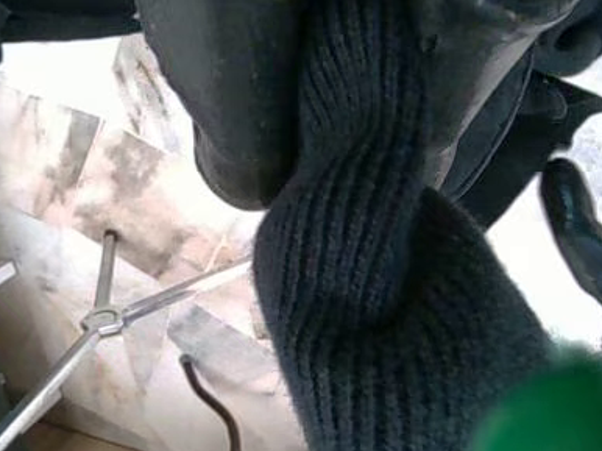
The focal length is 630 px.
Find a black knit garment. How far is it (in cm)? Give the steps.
Pixel: (403, 328)
Opposite edges: (258, 289), (473, 225)
Size in the image = √((473 - 258)² + (289 - 225)²) = 224 px
Real size ≈ 2.2 cm
Distance = focal length · real size / size in the image = 630 · 2.2 / 224 = 6.2 cm
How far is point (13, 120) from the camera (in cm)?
120.5
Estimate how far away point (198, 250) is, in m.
1.168
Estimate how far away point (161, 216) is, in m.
1.166
